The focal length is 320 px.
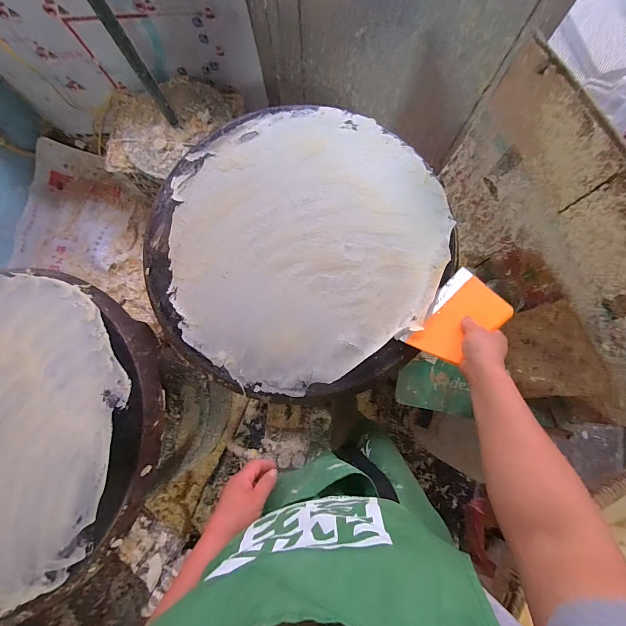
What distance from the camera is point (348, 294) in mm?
616

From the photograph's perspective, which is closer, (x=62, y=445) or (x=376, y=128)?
(x=62, y=445)

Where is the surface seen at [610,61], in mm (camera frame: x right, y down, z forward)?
(1716, -1450, 1824)

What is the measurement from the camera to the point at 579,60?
1.587 m

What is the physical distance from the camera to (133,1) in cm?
98.4

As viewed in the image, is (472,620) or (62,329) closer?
(472,620)

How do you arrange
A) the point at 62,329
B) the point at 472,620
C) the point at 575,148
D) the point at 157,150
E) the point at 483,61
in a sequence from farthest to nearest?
the point at 157,150 > the point at 483,61 > the point at 62,329 > the point at 575,148 > the point at 472,620

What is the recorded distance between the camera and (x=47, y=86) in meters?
1.280

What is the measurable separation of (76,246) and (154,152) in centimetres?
66.7

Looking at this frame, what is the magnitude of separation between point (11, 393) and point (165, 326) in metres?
0.304

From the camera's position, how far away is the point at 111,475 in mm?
577

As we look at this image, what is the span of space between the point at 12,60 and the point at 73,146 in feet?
1.309

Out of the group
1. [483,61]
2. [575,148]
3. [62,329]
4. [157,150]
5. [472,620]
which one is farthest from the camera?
[157,150]

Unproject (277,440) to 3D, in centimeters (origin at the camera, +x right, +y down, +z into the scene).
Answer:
(-7.4, 26.4, 65.5)

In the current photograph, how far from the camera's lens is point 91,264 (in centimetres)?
145.8

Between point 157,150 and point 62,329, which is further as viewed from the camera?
point 157,150

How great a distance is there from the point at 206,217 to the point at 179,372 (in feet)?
1.445

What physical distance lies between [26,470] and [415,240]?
845mm

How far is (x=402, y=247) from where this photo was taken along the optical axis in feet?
2.084

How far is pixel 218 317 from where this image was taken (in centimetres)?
62.0

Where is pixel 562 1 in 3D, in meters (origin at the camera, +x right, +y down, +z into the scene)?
(0.607, -0.757, 0.768)

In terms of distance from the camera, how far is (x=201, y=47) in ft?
3.742

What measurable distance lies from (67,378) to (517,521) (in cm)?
74.8
